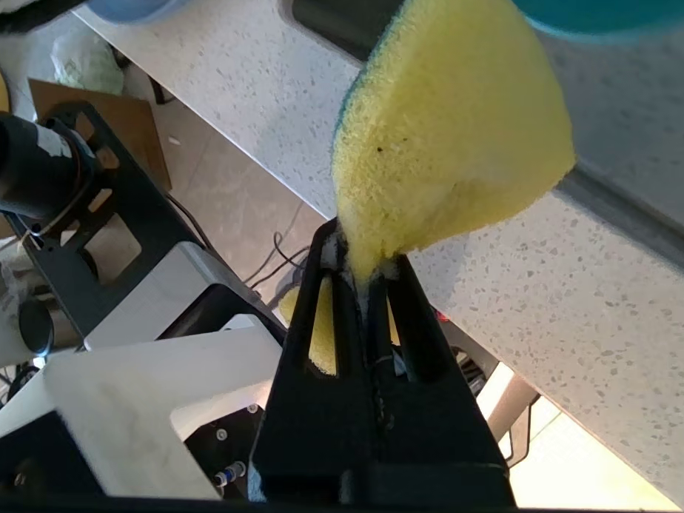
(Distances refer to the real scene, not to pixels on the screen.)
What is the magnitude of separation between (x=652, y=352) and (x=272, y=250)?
1.314 m

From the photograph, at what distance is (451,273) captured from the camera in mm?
316

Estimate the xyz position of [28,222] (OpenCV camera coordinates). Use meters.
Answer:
(-0.326, -0.036, 0.468)

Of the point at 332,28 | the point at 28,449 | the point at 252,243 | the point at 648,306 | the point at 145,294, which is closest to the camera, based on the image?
the point at 28,449

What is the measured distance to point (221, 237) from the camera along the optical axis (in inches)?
63.62

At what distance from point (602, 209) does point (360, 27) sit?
0.226 m

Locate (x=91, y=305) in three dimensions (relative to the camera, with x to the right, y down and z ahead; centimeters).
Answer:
(-24.8, 4.8, 45.0)

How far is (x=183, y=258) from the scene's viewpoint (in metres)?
0.434

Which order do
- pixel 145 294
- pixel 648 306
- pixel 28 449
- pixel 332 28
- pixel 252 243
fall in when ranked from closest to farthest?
1. pixel 28 449
2. pixel 648 306
3. pixel 332 28
4. pixel 145 294
5. pixel 252 243

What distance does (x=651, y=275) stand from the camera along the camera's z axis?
0.875 ft

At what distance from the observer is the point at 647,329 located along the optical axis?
270 millimetres

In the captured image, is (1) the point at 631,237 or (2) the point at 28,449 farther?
(1) the point at 631,237

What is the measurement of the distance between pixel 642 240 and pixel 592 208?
1.20 inches

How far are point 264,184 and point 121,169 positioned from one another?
1.049 m

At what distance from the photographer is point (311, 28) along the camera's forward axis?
1.179 ft

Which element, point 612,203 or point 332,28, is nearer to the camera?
point 612,203

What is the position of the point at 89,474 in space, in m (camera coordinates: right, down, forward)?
(-0.094, 0.081, 0.168)

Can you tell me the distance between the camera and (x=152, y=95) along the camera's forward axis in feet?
5.384

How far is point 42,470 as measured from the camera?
168 mm

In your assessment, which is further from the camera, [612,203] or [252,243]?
[252,243]

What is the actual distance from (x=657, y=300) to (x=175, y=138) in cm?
167.9

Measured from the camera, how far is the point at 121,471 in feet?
0.582

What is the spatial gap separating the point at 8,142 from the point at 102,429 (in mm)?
323
